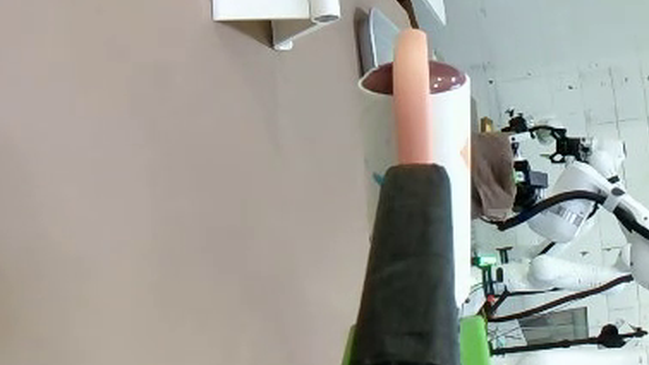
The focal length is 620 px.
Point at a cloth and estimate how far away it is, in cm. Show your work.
Position in the image: (491, 149)
Opposite edges: (492, 132), (494, 216)
Size in the image = sqrt((494 - 492)**2 + (216 - 132)**2) = 84 px
True size ~ 14.3 cm
Depth = focal length * true size / size in the image = 620 * 14.3 / 84 = 105.5 cm
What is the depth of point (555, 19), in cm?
408.1
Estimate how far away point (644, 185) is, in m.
3.89
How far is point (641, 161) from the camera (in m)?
3.90
